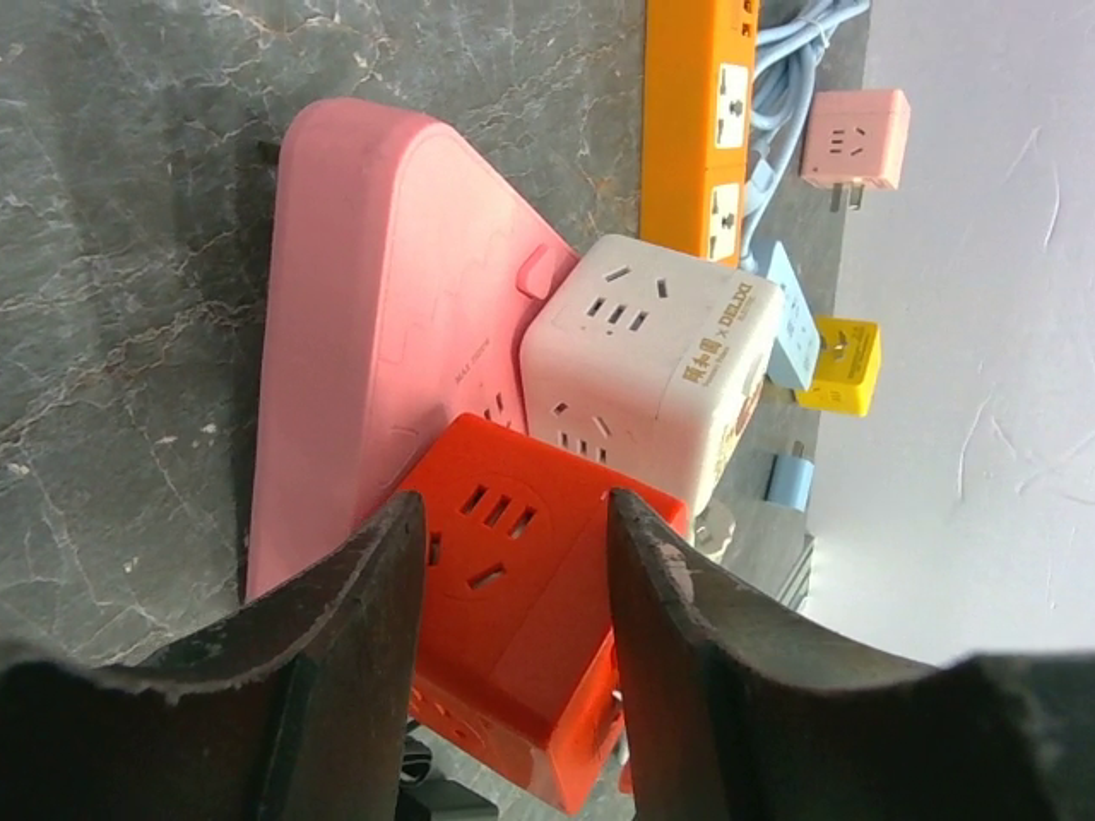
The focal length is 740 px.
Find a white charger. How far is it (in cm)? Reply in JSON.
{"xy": [649, 334], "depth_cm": 19.5}
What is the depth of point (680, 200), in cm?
32.3
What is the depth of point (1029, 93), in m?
0.614
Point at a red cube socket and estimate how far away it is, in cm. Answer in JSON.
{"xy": [514, 685], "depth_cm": 13.4}
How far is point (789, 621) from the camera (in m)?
0.082
